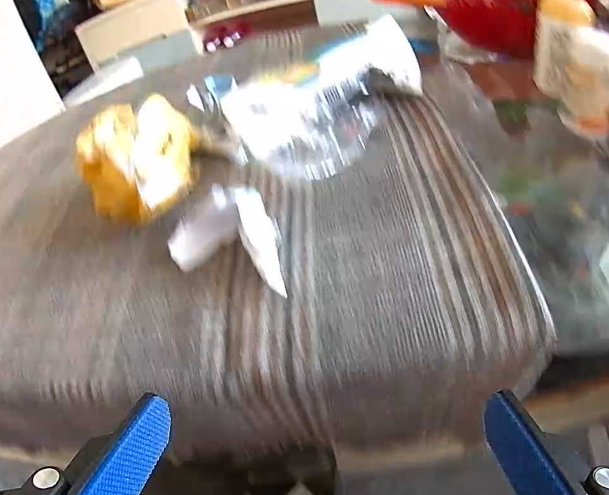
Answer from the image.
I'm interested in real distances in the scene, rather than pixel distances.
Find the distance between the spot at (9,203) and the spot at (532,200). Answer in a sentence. The estimated distance from the spot at (532,200) to the spot at (9,203) is 554 mm.
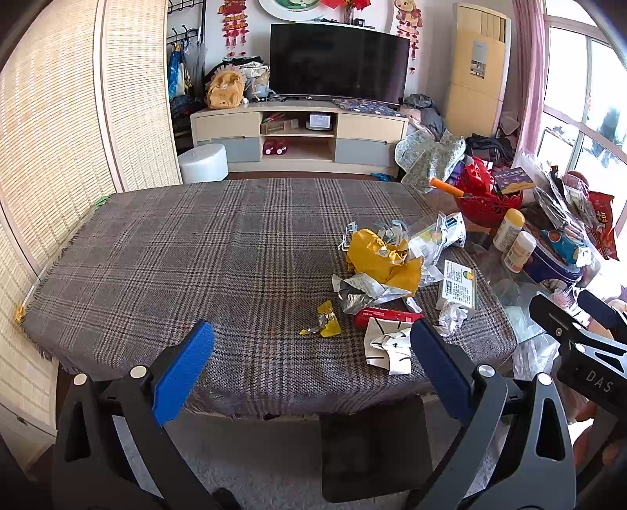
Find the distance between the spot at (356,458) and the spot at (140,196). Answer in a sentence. The estimated distance from the spot at (140,196) to the spot at (356,458) is 805 mm.
